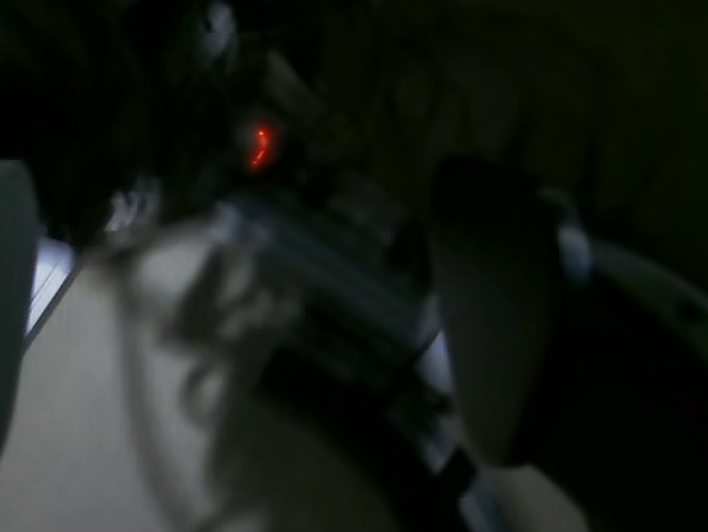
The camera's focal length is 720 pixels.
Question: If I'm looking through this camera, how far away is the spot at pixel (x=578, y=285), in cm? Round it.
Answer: 8 cm

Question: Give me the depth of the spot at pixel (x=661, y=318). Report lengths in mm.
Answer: 73 mm

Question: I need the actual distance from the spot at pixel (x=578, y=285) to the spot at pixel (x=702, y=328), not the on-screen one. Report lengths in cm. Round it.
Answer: 1 cm

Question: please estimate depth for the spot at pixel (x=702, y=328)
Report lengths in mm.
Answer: 72 mm

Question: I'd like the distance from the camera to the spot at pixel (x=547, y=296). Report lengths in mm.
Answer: 82 mm

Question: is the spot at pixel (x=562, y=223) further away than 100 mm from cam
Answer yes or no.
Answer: No

